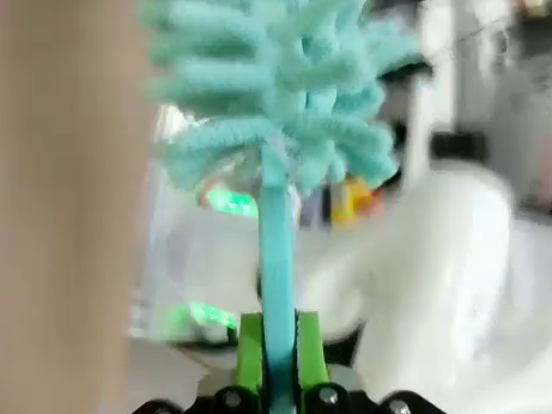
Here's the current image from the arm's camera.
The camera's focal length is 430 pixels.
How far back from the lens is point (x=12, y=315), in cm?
30.3 cm
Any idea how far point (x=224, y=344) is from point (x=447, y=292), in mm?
344 mm
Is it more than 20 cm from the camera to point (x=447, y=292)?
Yep
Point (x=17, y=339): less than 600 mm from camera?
Yep
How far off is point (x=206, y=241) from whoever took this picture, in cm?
53.6 cm
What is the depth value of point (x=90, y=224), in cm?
35.0 cm
